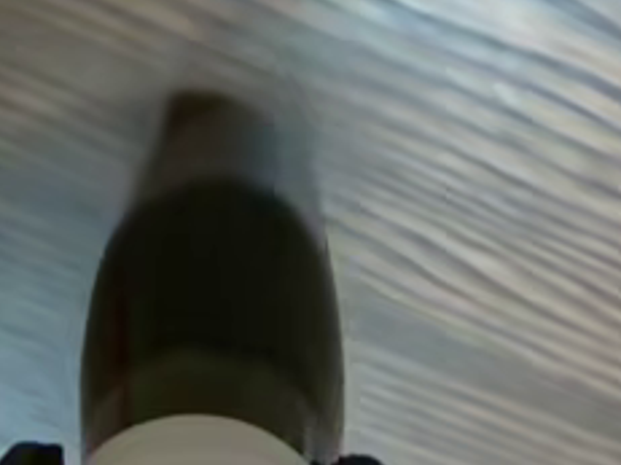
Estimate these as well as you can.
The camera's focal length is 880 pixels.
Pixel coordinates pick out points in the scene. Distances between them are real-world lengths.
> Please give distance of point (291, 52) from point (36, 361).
I get 9cm.
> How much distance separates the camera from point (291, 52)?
I'd estimate 17cm.
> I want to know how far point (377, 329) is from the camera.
It's about 19cm away.
